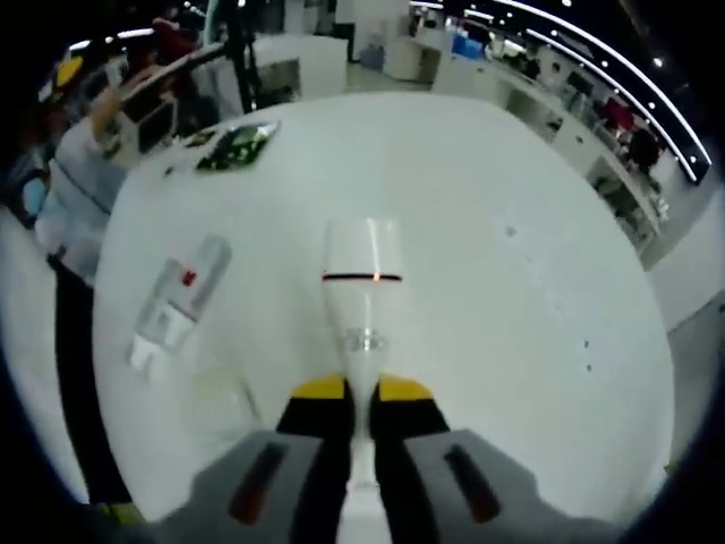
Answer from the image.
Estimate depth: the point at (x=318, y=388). 90 millimeters
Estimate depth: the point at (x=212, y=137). 344 millimeters
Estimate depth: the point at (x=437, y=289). 224 millimeters
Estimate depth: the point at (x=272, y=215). 251 millimeters
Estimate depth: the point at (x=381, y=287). 109 millimeters
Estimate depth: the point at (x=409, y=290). 221 millimeters
